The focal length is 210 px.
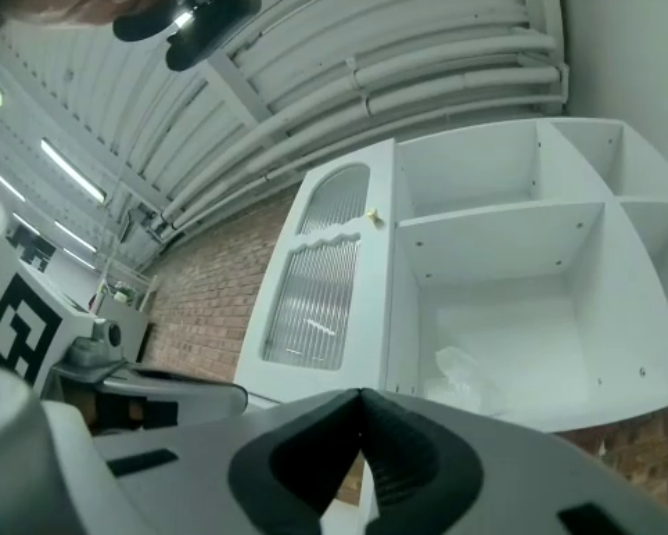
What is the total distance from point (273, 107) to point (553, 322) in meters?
1.867

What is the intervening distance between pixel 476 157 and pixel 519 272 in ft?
1.082

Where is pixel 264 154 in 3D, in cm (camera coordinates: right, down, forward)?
(-46.0, -73.0, 127.5)

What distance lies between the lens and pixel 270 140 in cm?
136.1

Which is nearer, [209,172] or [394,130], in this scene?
[394,130]

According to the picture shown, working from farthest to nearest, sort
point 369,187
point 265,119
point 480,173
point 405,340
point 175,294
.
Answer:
point 175,294
point 265,119
point 480,173
point 369,187
point 405,340

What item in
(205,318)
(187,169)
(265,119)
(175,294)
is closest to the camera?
(205,318)

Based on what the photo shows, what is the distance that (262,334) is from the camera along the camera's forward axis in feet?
1.238

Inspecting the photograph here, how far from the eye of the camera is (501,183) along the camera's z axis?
492mm

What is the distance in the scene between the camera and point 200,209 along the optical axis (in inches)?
70.43

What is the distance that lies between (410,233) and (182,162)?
96.26 inches

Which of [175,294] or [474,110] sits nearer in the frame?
[474,110]

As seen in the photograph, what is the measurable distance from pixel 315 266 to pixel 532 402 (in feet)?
1.693

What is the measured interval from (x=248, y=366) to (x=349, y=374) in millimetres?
211

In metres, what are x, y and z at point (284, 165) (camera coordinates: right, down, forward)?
(-0.331, -0.670, 1.325)

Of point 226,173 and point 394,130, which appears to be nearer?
point 394,130

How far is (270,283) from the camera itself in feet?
1.454

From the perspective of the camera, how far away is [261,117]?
126.5 cm

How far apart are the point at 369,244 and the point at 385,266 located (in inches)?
2.33

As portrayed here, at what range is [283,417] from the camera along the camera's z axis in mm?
66

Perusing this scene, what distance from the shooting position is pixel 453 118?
0.877 meters

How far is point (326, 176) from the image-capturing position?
1.929ft

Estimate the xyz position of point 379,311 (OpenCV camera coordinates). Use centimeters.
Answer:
(6.1, 6.0, 27.6)
